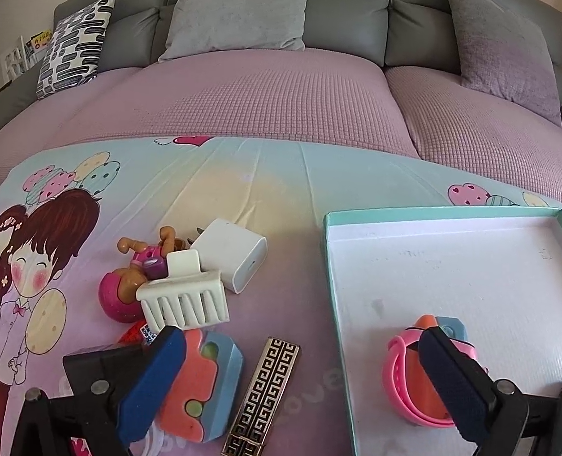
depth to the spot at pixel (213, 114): 37.8 centimeters
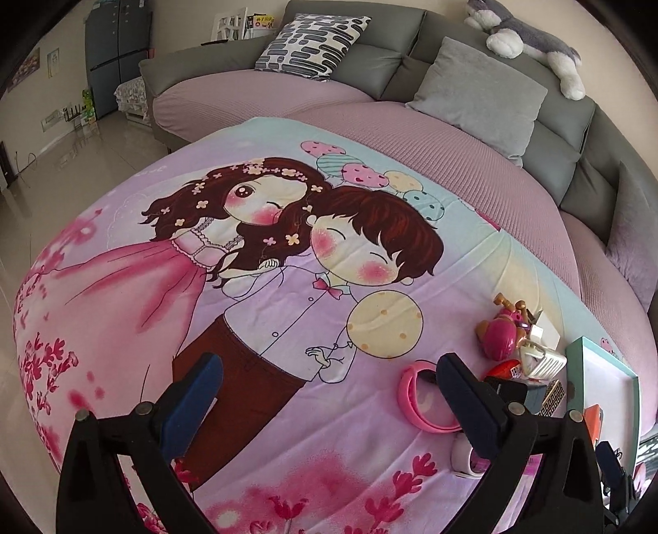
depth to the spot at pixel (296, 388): 16.0 centimeters
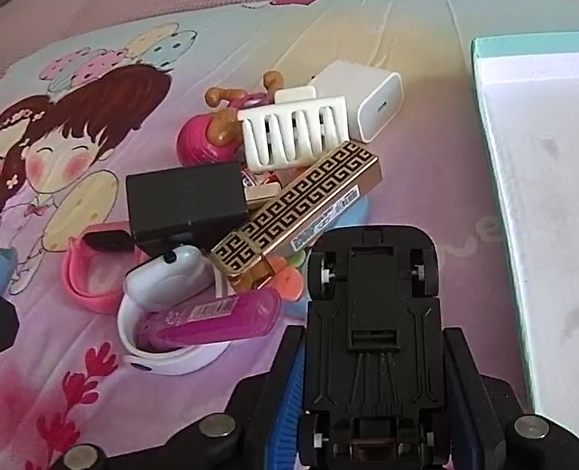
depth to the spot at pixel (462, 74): 25.2 centimeters
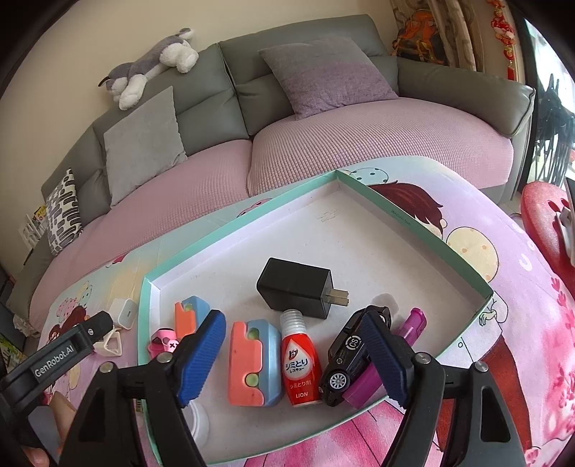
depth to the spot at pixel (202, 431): 12.6 centimeters
